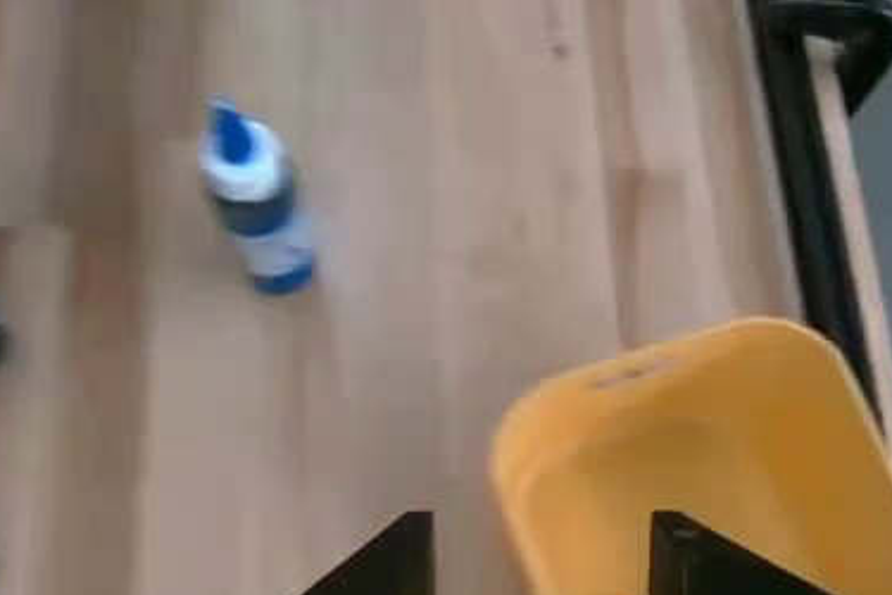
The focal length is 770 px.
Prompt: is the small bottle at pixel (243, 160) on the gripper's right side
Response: No

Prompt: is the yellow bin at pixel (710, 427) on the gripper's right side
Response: Yes

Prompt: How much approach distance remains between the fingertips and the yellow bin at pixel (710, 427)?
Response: 24.0 cm

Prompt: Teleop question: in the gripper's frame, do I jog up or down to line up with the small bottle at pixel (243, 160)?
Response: Up

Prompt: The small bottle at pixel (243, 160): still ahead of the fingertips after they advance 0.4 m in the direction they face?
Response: No

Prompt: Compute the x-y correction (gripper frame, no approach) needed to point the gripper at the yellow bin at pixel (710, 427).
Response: 9.8 cm to the right / 7.9 cm down

